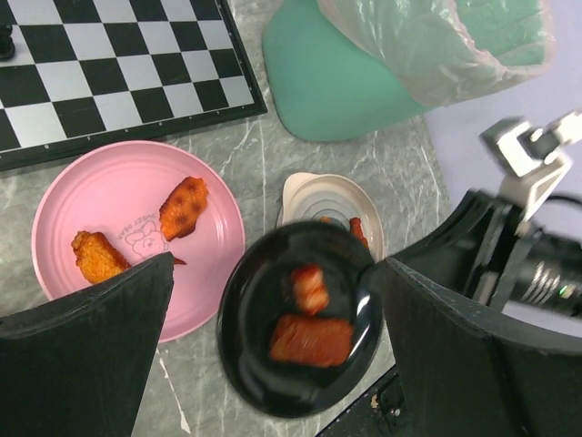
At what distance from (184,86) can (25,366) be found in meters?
0.378

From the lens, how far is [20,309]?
30.5 cm

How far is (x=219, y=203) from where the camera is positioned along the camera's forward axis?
41.0 cm

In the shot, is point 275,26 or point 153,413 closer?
point 153,413

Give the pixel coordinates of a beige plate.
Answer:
(318, 196)

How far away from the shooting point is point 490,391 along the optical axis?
2.64 inches

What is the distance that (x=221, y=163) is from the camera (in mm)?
432

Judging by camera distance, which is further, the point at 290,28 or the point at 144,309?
the point at 290,28

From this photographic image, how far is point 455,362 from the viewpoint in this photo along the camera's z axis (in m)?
0.081

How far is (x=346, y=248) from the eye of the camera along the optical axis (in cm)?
28.9

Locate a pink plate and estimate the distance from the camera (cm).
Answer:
(118,200), 35.4 cm

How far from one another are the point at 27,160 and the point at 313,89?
29.5 centimetres

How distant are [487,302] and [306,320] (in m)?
0.131

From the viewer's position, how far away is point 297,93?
1.435 ft

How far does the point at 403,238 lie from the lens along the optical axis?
609 millimetres

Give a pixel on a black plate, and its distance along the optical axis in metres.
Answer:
(257,300), 0.252 metres

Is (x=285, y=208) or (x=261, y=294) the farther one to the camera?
(x=285, y=208)

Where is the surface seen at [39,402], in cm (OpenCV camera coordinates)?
(-5.1, 3.7, 7.2)

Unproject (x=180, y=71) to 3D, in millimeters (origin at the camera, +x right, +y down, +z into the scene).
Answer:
(-122, -166, 394)

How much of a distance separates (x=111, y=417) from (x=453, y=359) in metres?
0.093
